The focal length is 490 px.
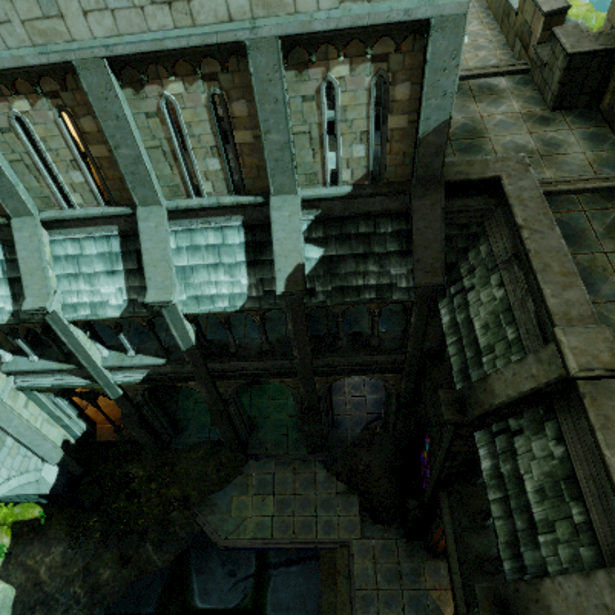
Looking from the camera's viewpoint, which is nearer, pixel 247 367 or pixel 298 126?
pixel 298 126

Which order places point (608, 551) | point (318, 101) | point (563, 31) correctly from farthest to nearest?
point (563, 31), point (318, 101), point (608, 551)

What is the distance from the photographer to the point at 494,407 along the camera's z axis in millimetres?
8913

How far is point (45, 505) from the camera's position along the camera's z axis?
702 inches

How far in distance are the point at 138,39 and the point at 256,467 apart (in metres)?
14.8

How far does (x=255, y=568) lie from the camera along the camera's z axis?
16.7 m

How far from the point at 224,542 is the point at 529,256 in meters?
13.9

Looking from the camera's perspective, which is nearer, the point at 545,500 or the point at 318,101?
the point at 545,500

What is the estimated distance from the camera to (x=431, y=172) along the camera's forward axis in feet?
36.2

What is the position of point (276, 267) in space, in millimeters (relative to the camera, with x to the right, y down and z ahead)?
(-765, -906, 11705)

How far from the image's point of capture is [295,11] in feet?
28.2

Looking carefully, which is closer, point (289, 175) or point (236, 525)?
point (289, 175)

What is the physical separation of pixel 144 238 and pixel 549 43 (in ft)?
40.3

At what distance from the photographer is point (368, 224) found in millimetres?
12030

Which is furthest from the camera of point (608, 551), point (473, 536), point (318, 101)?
point (473, 536)

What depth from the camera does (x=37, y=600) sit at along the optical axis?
1623cm

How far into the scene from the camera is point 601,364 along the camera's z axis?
7.93 metres

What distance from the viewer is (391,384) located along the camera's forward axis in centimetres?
1590

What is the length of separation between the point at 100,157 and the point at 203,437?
482 inches

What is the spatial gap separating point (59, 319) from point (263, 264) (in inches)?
224

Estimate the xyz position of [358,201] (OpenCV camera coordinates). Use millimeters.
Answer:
(1153, -2454, 11855)

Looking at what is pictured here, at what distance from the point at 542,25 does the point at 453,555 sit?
14111 mm

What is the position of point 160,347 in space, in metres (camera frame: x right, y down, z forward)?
(-4.46, 1.24, 14.50)
